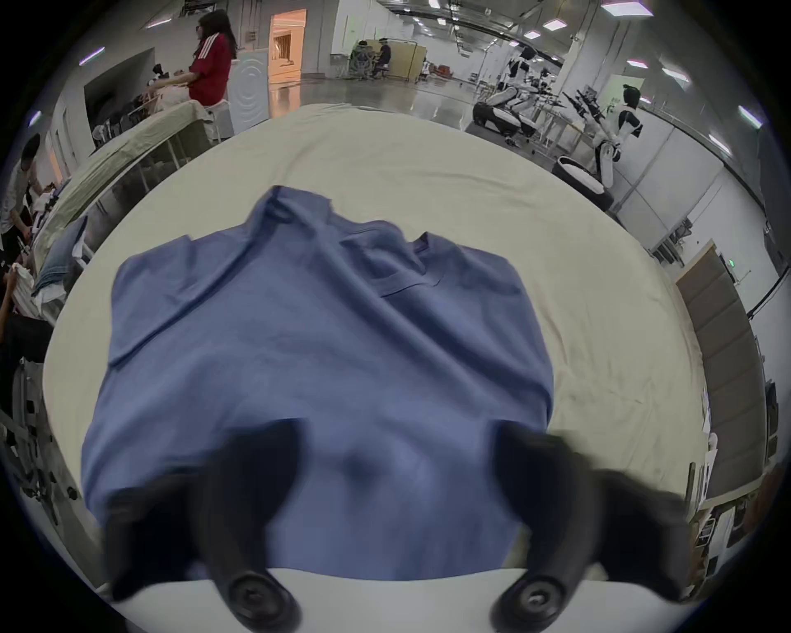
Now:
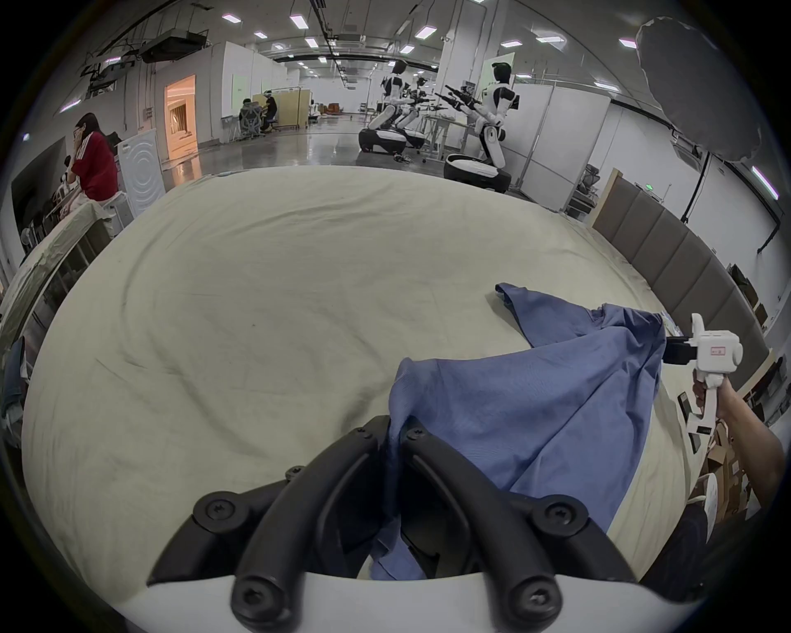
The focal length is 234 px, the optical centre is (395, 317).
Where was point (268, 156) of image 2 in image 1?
[373, 101]
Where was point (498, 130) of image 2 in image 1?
[615, 150]
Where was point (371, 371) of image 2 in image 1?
[559, 348]
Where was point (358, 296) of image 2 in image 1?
[545, 282]
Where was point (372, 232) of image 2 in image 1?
[541, 225]
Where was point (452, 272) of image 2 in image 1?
[595, 287]
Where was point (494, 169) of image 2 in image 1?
[601, 187]
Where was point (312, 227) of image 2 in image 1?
[494, 199]
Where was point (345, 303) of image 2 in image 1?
[538, 285]
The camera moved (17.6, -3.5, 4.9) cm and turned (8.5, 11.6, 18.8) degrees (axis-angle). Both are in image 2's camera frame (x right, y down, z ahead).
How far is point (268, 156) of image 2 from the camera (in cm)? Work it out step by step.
Match in image 1: (373, 101)
Lens distortion: too large to triangulate
Depth by eye: about 274.5 cm
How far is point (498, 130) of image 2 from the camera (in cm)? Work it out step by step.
Match in image 1: (615, 150)
Lens distortion: too large to triangulate
Depth by eye: about 174.9 cm
